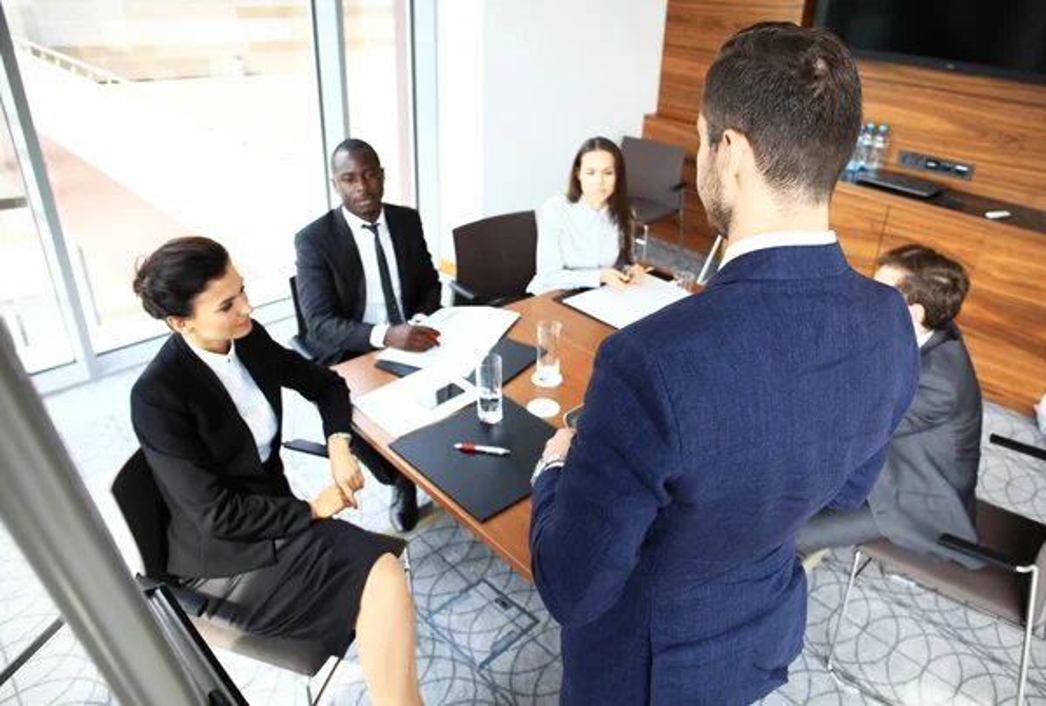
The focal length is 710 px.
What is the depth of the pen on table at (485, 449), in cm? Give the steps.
Opposite edges: (453, 446), (510, 452)
Actual size ≈ 14.7 cm
Size in the image = √((510 - 453)² + (452 - 446)²) = 57 px
Depth = focal length · actual size / size in the image = 710 · 14.7 / 57 = 183.1 cm
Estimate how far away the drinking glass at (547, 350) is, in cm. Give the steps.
Opposite edges: (547, 321), (547, 388)
Actual size ≈ 20.2 cm
Size in the image = 388 - 321 = 67 px
Depth = focal length · actual size / size in the image = 710 · 20.2 / 67 = 214.1 cm
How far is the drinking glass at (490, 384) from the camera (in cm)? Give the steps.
Opposite edges: (490, 353), (492, 424)
Actual size ≈ 19.5 cm
Size in the image = √((492 - 490)² + (424 - 353)²) = 71 px
Depth = focal length · actual size / size in the image = 710 · 19.5 / 71 = 195.0 cm
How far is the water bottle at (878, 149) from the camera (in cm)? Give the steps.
Opposite edges: (883, 124), (873, 169)
Actual size ≈ 28.1 cm
Size in the image = √((883 - 873)² + (169 - 124)²) = 46 px
Depth = focal length · actual size / size in the image = 710 · 28.1 / 46 = 433.7 cm
